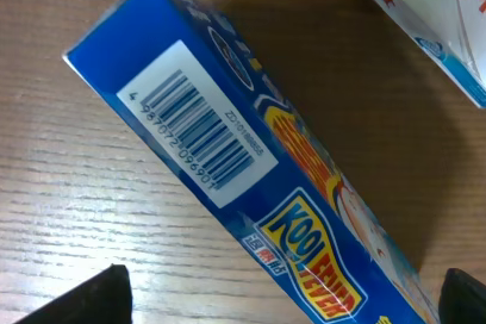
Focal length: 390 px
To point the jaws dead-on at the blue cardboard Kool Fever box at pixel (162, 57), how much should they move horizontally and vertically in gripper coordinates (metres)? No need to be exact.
Left 0.03 meters and up 0.06 meters.

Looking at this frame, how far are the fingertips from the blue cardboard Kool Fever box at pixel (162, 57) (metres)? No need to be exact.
Around 0.06 meters.

